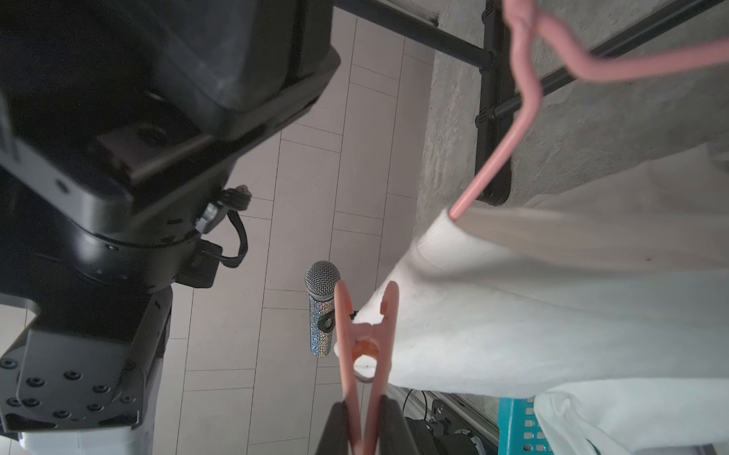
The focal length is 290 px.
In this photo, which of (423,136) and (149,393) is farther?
(423,136)

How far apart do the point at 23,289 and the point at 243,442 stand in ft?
2.077

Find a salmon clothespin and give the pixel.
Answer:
(367, 335)

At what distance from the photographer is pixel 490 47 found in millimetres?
454

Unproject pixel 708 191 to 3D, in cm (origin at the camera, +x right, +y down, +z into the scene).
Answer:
(18.4, -1.8, 15.9)

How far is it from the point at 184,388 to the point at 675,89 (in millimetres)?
820

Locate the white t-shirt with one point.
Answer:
(570,313)

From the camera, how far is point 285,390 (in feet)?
2.102

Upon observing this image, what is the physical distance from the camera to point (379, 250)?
0.718 m

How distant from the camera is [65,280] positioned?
145 mm

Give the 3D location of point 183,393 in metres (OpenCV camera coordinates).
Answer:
(-0.362, 0.310, 0.569)

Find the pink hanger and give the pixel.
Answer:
(489, 167)

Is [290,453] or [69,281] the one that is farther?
[290,453]

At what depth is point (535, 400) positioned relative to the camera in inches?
10.41

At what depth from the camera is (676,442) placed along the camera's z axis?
16.3 cm

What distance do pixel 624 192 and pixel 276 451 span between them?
2.478 feet

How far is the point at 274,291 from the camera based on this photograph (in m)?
0.631

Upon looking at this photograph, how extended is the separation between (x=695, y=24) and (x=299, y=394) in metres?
0.780

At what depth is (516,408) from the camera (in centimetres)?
26.7

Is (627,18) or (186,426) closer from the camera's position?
(627,18)
